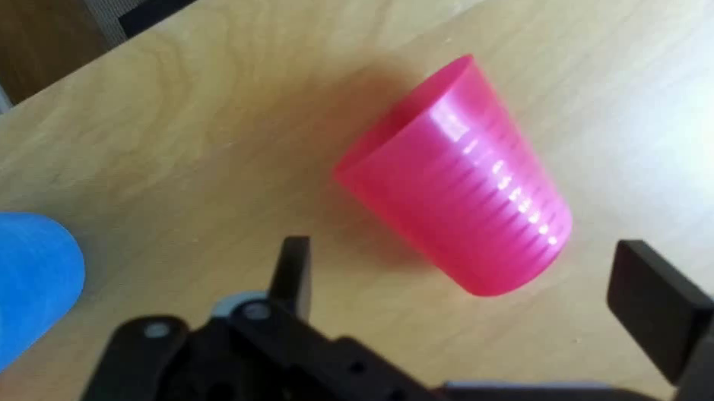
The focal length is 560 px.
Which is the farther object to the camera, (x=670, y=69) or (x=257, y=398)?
(x=670, y=69)

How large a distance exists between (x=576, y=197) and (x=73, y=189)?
0.251 m

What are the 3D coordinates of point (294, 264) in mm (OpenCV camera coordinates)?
(-15, 16, 138)

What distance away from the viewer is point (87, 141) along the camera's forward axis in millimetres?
278

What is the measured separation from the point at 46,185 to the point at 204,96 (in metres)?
0.093

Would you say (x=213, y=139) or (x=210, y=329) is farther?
(x=213, y=139)

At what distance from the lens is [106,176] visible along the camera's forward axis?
0.917ft

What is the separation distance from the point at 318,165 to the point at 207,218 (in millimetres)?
62

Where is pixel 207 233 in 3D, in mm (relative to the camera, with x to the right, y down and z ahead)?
(-75, 17, 281)

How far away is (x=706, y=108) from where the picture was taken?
269mm

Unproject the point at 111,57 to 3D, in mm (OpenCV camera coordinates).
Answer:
(-120, -70, 273)

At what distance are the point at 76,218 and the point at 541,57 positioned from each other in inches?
9.60

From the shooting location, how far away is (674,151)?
27.1cm

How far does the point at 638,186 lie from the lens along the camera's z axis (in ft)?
0.897

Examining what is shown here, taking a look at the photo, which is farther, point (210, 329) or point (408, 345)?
point (408, 345)

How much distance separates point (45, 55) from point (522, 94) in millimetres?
1140

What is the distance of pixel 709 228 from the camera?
10.82 inches

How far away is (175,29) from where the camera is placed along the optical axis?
271mm

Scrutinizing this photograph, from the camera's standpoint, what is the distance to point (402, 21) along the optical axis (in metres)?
0.268

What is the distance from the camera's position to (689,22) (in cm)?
26.4

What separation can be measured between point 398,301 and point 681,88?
0.561 feet
